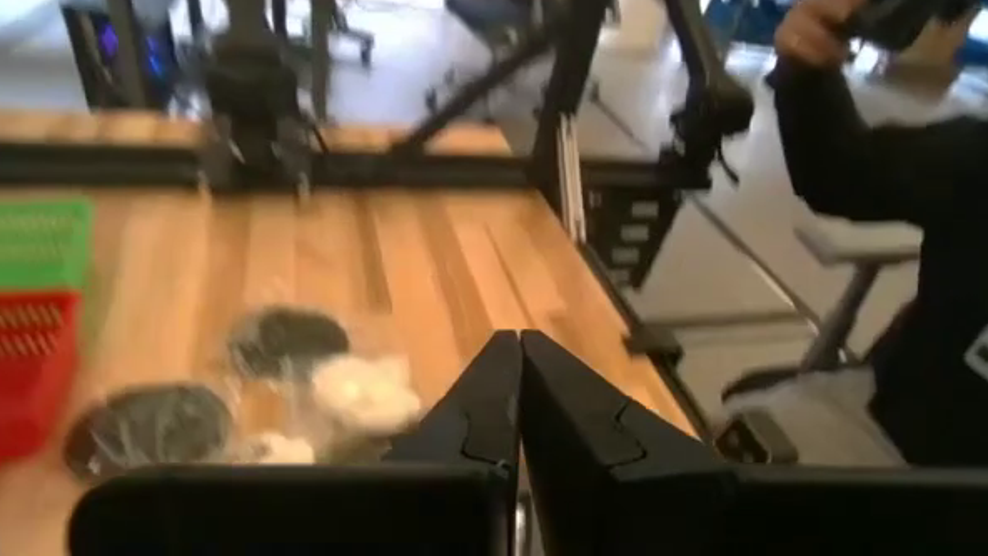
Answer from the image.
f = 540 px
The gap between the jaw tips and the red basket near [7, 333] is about 0.449 meters.
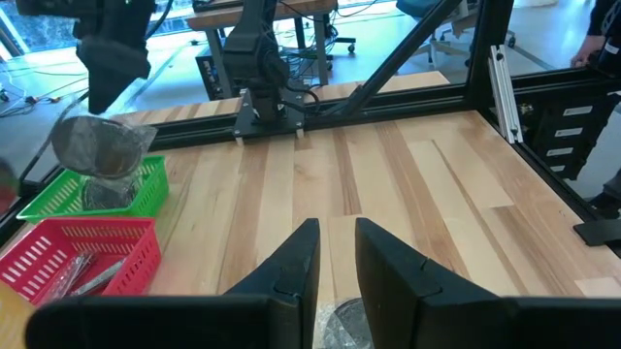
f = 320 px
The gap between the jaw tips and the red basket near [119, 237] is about 0.351 meters.
